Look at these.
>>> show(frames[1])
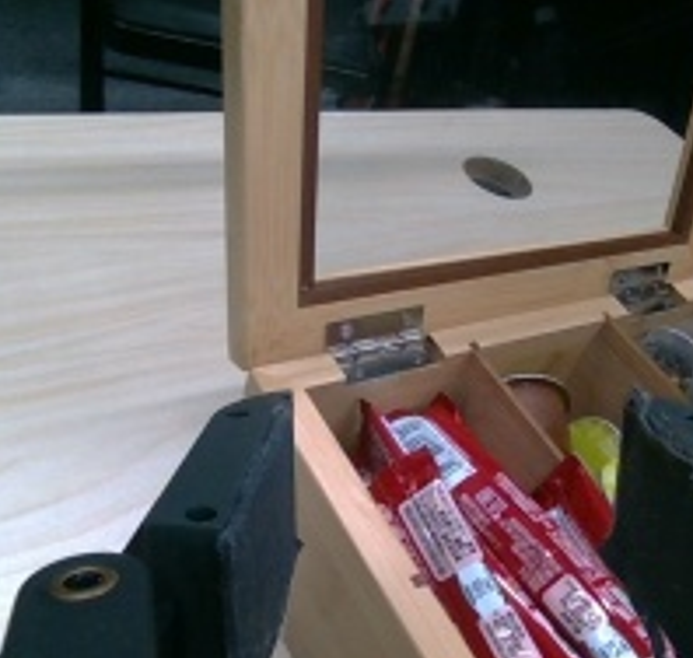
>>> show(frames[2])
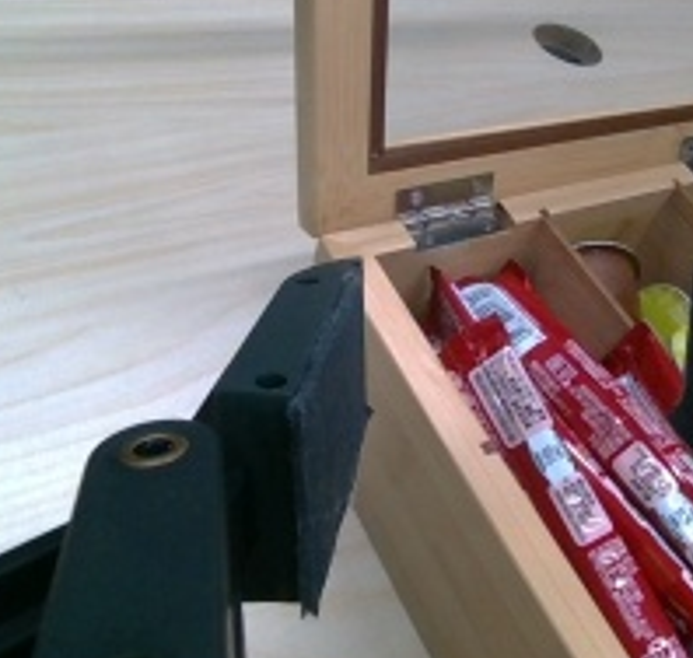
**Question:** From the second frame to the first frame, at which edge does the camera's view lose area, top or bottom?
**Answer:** bottom

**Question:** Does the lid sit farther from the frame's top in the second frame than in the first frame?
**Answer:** no

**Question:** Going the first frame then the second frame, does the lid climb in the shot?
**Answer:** yes

